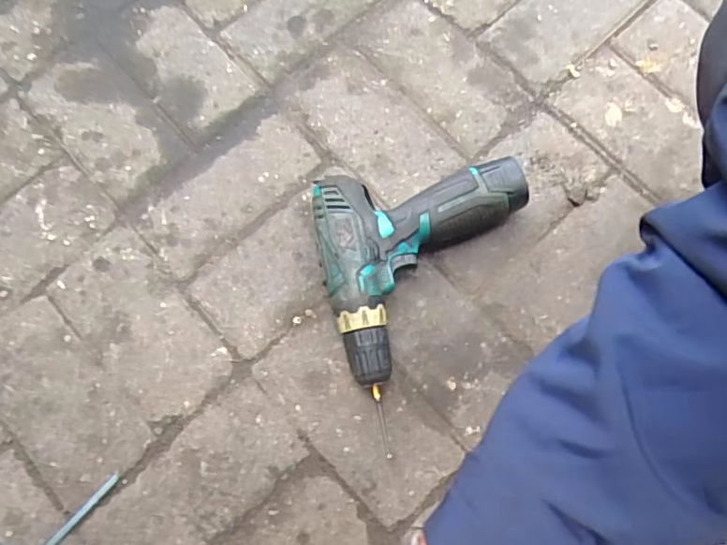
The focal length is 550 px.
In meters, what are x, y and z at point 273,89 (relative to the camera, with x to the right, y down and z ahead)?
(-0.097, -0.197, 0.596)

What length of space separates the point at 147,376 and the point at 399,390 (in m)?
0.237

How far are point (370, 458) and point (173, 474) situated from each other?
0.582 feet

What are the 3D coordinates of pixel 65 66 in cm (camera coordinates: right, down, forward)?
(-32.5, -22.4, 60.3)

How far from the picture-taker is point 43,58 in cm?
61.3

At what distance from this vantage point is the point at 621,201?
1.795 ft

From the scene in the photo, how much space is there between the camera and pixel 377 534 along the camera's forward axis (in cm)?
48.1

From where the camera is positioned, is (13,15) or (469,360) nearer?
(469,360)

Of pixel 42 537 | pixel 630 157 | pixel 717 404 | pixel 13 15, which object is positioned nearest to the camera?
pixel 717 404

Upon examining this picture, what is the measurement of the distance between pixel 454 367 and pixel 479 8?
1.286 feet

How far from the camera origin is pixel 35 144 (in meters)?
0.583

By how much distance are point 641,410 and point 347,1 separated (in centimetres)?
54.2

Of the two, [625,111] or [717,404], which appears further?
[625,111]

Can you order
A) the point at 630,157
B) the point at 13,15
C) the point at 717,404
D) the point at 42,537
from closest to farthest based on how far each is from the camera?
the point at 717,404
the point at 42,537
the point at 630,157
the point at 13,15

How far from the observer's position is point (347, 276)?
0.485 m

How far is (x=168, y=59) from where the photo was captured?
60.3 cm

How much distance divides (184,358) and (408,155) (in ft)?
0.975

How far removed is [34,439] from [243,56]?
435mm

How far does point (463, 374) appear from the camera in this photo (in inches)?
20.14

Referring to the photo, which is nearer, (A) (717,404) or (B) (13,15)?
(A) (717,404)

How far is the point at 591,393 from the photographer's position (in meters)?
0.242

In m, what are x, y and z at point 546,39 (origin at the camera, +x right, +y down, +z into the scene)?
(0.196, -0.249, 0.593)

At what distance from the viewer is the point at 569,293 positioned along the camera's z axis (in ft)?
1.730
